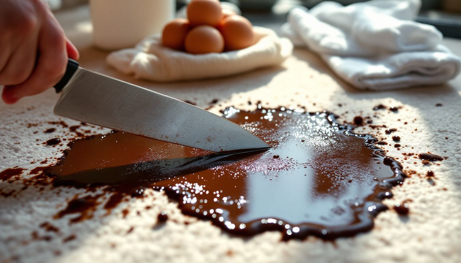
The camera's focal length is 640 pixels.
(1) Which is further into the scene, the knife or the white cloth under eggs located at [199, 65]?
Solution: white cloth under eggs
(2) Which of the black knife handle and the brown egg located at [204, 40] is at the front, depth-wise?
Solution: black knife handle
(3) What's the z-distance of the spot at [311, 36] from the camera? Measure in centimeters.
Solution: 91.7
(4) depth of the spot at [2, 133]
Measure in centimeters.
Solution: 65.6
(5) Judging from the image, how far is the white cloth under eggs located at [199, 65] from the brown egg located at [204, 40]? Measure in centimeters.
Solution: 3.8
